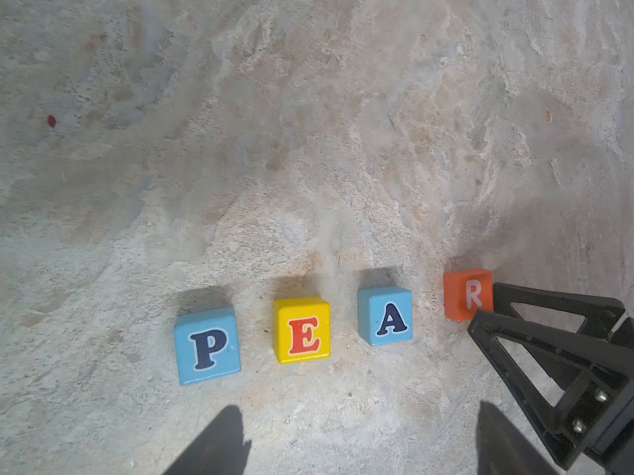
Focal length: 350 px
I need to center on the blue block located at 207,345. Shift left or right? left
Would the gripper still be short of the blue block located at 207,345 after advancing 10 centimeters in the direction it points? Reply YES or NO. NO
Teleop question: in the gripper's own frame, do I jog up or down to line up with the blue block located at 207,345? down
